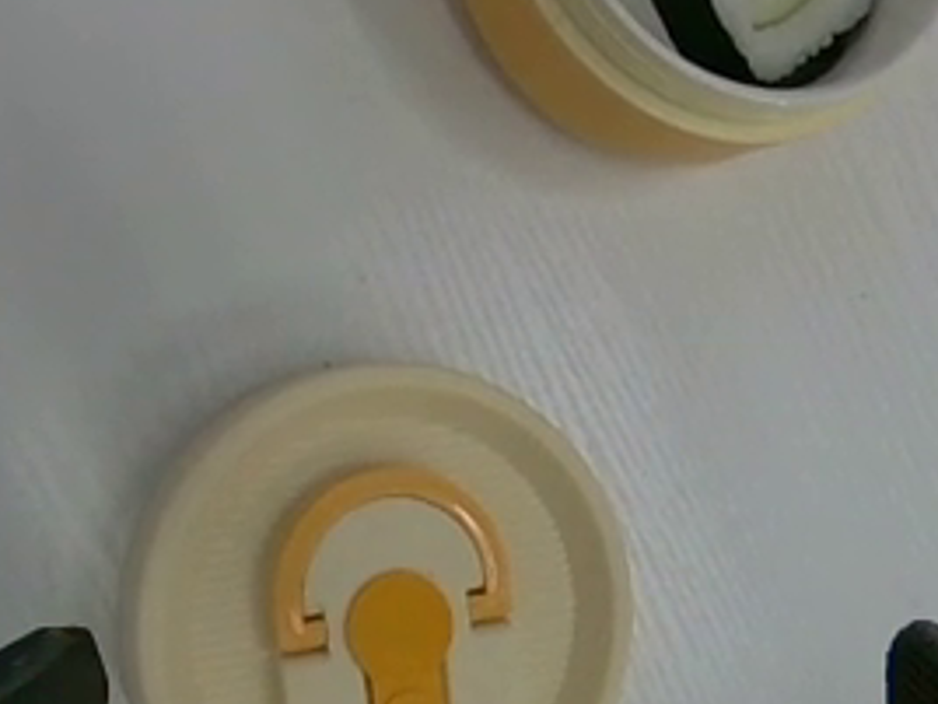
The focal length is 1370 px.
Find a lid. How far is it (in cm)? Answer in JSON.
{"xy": [379, 607], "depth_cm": 30.0}
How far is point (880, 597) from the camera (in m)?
0.37
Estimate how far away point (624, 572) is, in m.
0.32
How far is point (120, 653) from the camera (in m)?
0.29
